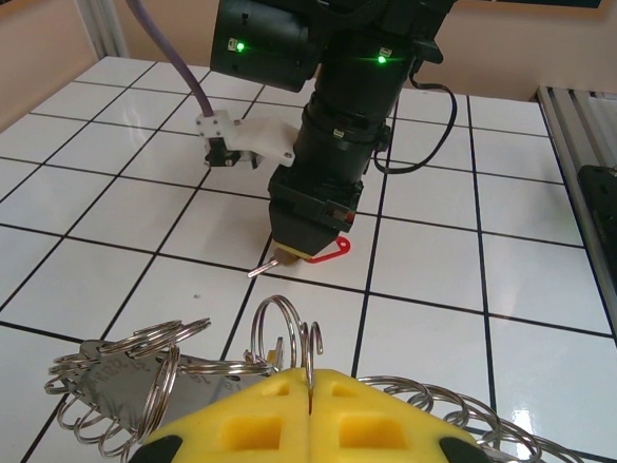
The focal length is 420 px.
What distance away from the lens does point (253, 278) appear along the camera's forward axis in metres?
0.374

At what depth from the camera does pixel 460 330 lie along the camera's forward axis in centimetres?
33.7

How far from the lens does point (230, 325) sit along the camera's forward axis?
0.340 meters

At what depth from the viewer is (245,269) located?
0.381 meters

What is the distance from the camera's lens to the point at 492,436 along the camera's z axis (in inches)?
10.28

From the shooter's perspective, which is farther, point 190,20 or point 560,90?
point 190,20

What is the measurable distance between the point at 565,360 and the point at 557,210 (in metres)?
0.184

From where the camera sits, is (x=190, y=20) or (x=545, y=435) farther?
(x=190, y=20)

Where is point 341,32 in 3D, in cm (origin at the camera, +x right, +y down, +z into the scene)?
(1.9, -11.4, 24.0)

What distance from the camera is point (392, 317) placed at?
0.346 meters

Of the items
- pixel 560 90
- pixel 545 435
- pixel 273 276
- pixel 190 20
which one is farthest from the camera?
pixel 190 20

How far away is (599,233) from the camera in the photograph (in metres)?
0.410

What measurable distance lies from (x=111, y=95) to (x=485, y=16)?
1.816 feet

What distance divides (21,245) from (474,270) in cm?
43.2

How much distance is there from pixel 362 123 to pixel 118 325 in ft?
0.819

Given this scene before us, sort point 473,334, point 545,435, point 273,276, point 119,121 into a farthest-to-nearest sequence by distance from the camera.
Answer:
point 119,121, point 273,276, point 473,334, point 545,435

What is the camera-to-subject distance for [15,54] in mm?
586

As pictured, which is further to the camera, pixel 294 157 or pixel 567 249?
pixel 567 249

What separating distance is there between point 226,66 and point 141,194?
24.9cm

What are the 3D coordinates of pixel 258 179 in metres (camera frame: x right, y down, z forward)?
(-0.056, -0.058, 0.474)

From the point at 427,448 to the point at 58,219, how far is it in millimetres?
460

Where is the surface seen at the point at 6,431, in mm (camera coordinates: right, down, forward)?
(-206, 137, 278)

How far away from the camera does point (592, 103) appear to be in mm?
599
